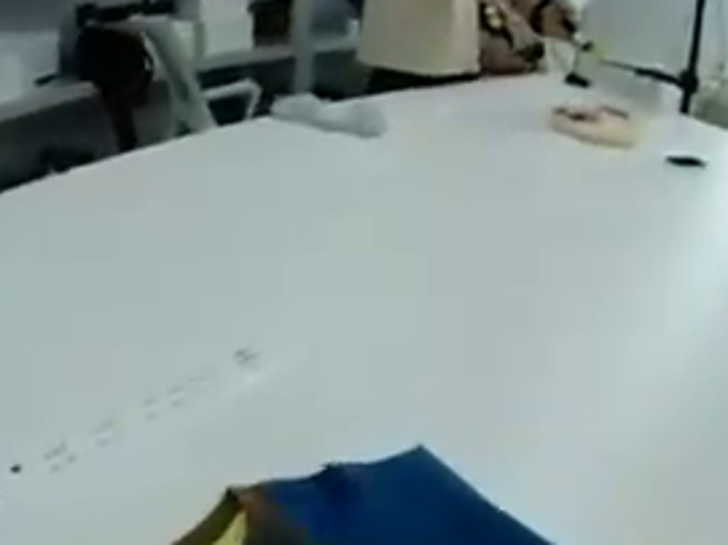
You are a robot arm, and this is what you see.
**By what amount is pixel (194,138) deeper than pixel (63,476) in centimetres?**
64.2 centimeters

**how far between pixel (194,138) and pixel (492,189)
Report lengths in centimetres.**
52.5 centimeters

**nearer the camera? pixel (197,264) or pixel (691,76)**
Pixel (197,264)

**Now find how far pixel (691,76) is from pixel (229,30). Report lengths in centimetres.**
176.7 centimeters

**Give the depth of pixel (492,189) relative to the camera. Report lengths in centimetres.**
79.2 centimeters

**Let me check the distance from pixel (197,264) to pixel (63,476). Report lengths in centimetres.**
28.8 centimeters

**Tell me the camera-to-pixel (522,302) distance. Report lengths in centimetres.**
53.6 centimeters

